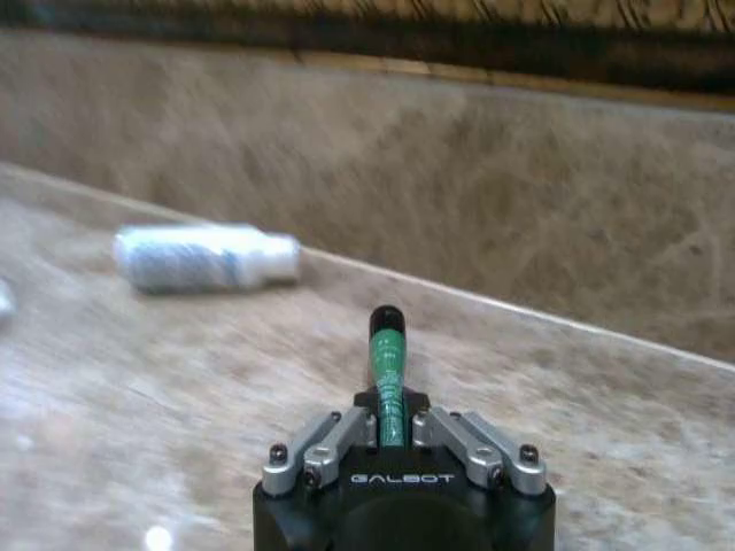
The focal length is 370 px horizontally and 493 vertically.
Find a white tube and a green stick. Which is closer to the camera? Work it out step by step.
White tube: at (207, 257), depth ≈ 29.2 cm
Green stick: at (387, 374), depth ≈ 20.8 cm
Comparison: 20.8 < 29.2
Closer: green stick
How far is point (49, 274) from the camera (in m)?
0.328
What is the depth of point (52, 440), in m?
0.215
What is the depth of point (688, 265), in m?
0.244
